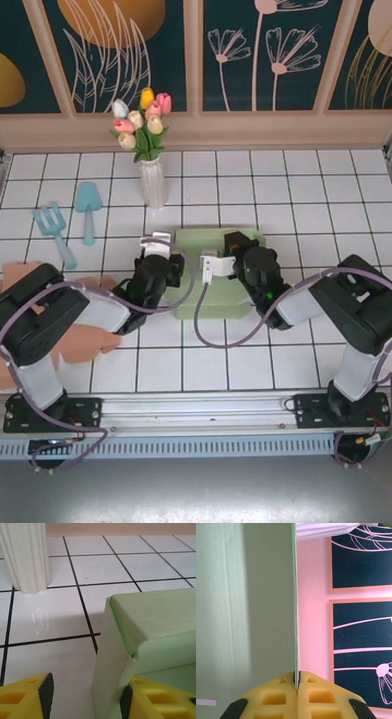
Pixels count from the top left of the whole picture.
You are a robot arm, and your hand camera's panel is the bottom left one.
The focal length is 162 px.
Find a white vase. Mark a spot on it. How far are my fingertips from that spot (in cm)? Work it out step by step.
Where the fingertips would meet: pixel (85, 680), depth ≈ 9.4 cm
White vase: pixel (25, 556), depth ≈ 19.7 cm
Ahead = object depth - fingertip depth = 19.7 - 9.4 = 10.3 cm
Right of the fingertips ≈ -7.3 cm
Down from the fingertips ≈ -11.5 cm
Straight-line distance = √(ahead² + right² + down²) = √(10.3² + (-7.3)² + (-11.5)²) = 17.1 cm
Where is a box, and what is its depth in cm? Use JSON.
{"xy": [150, 629], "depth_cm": 6.5}
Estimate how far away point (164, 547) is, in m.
0.383
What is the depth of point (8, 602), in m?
0.226
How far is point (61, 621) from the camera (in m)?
0.209
